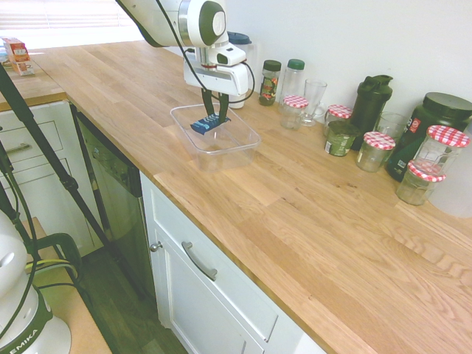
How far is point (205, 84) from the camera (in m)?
0.781
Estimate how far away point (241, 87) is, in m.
0.719
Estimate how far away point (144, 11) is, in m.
0.565
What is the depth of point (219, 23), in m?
0.613
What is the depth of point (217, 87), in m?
0.759
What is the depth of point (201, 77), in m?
0.775
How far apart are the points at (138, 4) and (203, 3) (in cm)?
12.4
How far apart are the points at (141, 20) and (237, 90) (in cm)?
26.1
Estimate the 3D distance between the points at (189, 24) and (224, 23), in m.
0.098
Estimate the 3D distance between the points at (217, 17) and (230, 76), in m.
0.147
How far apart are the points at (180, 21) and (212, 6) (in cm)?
7.3
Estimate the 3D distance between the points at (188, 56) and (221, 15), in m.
0.190
